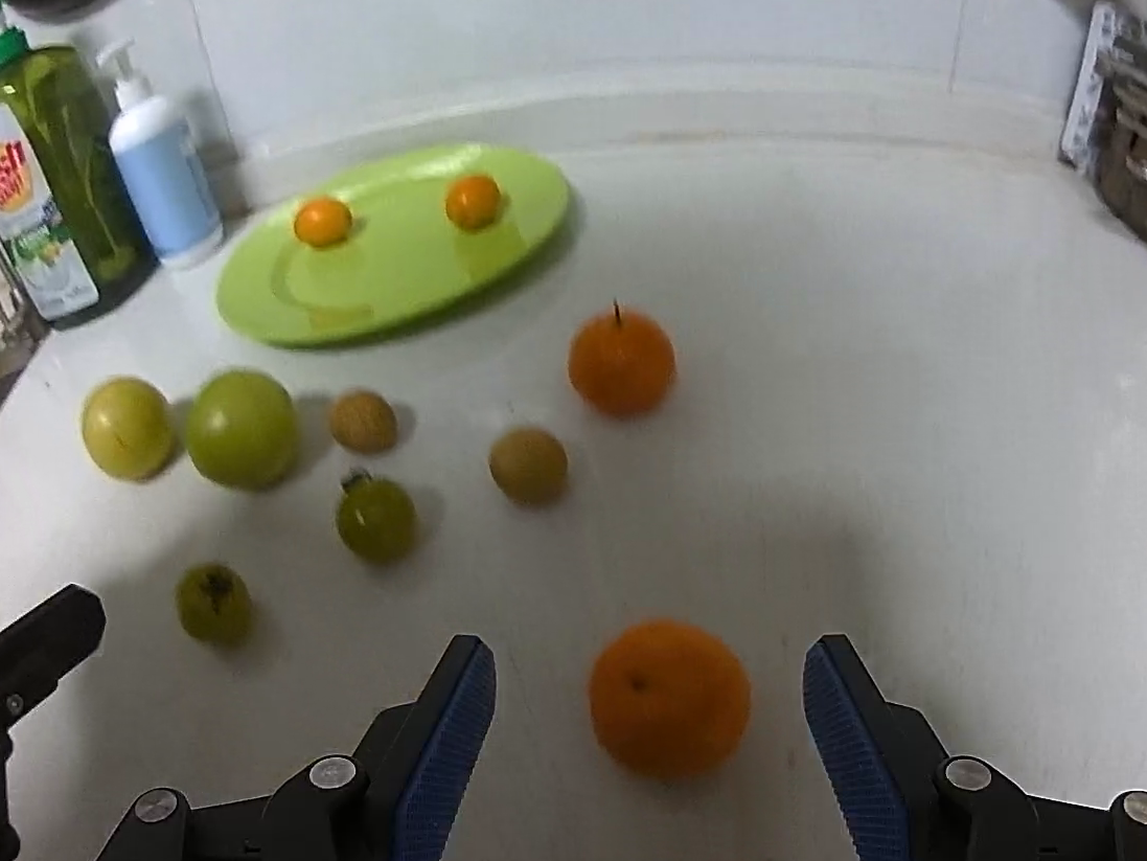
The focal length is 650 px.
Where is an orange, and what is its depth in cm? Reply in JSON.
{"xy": [666, 690], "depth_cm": 14.9}
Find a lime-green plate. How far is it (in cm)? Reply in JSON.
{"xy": [405, 261], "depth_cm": 33.9}
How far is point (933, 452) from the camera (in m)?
0.242
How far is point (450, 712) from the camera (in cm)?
9.0
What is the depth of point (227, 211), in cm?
42.4
